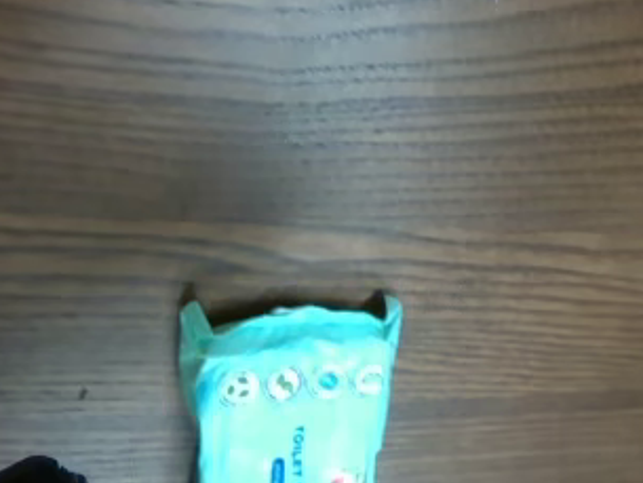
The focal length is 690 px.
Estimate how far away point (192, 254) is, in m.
0.229
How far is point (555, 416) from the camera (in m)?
0.306
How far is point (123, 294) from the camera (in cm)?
22.6
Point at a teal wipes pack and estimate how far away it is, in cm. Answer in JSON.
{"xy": [283, 372], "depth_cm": 23.2}
